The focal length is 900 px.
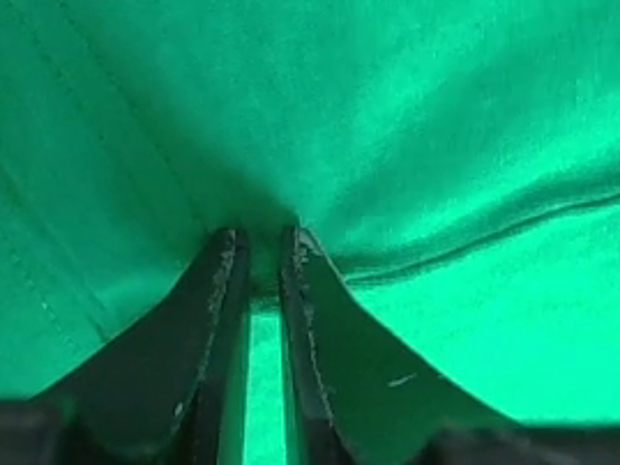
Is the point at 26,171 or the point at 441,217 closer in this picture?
the point at 26,171

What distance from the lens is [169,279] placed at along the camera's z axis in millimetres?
151

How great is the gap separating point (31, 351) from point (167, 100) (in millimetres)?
57

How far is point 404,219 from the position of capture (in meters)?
0.150

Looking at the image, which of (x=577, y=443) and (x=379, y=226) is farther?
(x=379, y=226)

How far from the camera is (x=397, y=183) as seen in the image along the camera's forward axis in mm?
144

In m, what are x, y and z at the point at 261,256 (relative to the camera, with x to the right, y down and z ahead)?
(-0.008, 0.004, 0.151)

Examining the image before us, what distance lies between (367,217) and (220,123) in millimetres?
31

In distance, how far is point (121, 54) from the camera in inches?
4.74

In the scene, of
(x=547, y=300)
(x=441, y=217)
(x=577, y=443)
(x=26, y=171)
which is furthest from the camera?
(x=547, y=300)

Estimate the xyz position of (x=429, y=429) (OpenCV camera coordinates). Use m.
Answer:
(0.009, 0.015, 0.074)

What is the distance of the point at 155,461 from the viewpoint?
2.00 inches

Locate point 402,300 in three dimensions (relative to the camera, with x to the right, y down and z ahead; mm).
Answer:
(16, 12, 165)

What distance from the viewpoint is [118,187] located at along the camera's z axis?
13.6cm

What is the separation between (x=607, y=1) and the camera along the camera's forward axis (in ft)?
0.424

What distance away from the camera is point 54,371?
162mm

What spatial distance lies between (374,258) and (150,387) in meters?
0.076

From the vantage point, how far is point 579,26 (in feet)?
0.430

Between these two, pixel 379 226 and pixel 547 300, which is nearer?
pixel 379 226

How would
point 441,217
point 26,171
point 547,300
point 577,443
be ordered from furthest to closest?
point 547,300 → point 441,217 → point 26,171 → point 577,443

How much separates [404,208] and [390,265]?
1.3cm

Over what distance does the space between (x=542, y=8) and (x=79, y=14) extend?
0.065 metres
